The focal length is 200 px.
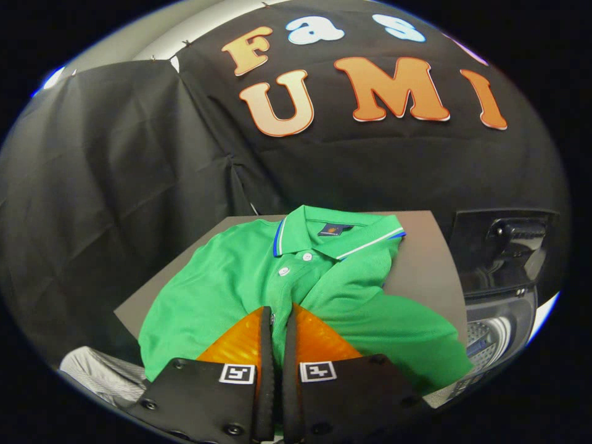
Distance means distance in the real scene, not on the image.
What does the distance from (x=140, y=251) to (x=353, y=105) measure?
975 millimetres

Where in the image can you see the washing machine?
(502, 308)

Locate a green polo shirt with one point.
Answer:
(274, 290)

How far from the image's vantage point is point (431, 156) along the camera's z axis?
1.848 ft

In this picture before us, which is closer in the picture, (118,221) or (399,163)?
(118,221)

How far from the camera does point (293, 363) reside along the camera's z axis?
0.231 ft

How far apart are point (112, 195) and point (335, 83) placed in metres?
0.894

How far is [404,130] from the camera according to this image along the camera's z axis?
55.3 cm

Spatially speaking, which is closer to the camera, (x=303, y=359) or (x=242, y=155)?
(x=303, y=359)

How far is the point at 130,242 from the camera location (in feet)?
1.677

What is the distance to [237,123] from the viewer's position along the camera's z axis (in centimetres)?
76.9

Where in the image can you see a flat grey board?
(422, 259)

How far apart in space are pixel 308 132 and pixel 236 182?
17.66 inches

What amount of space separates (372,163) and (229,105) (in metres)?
0.686

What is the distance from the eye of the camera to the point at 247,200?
3.227 feet

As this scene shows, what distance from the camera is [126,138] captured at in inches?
17.27

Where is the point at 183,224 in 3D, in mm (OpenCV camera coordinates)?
(-459, 9, 722)

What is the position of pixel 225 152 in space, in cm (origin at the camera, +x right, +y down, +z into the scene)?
(-33.1, -38.8, 85.4)

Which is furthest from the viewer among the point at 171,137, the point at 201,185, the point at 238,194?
the point at 238,194

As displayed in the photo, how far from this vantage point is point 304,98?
0.605m
